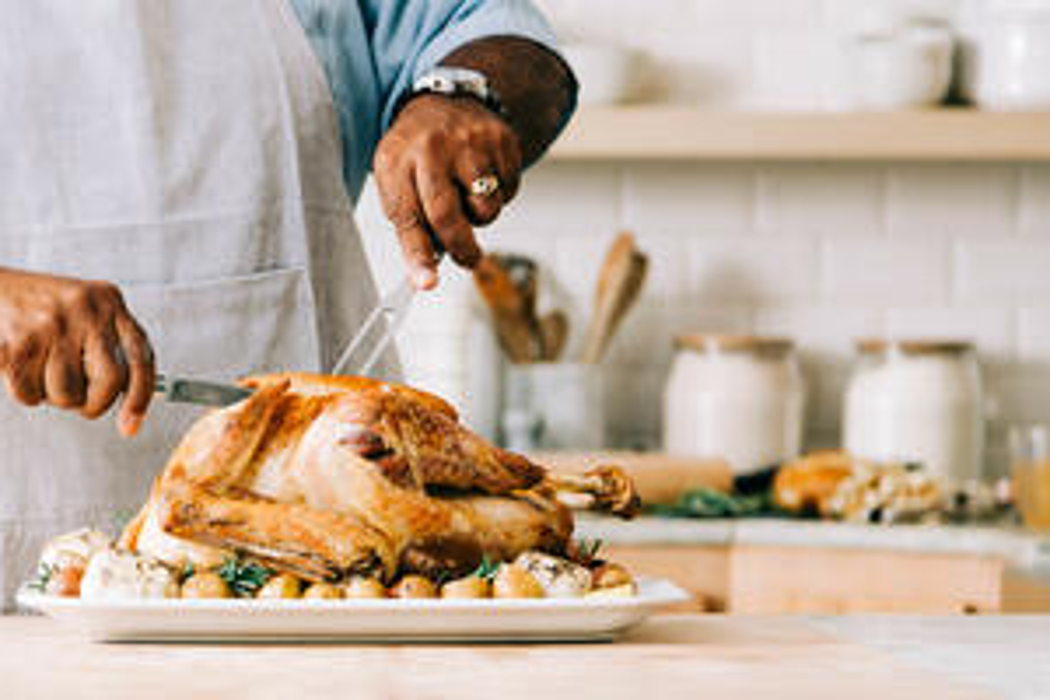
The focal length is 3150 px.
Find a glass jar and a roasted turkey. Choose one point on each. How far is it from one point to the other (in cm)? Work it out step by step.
Glass jar: pixel (918, 407), depth ≈ 371.1 cm
Roasted turkey: pixel (355, 488), depth ≈ 213.6 cm
Difference across the image ≈ 71.8 cm
Depth difference = 371.1 - 213.6 = 157.5 cm
Distance = √(difference across the image² + depth difference²) = √(71.8² + 157.5²) = 173.1 cm
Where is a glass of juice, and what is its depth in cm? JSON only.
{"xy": [1048, 474], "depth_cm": 350.7}
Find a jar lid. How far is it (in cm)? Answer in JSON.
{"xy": [733, 344], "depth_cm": 373.5}
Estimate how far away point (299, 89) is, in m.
2.48
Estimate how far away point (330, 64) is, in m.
2.52
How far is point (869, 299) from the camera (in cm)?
390.2
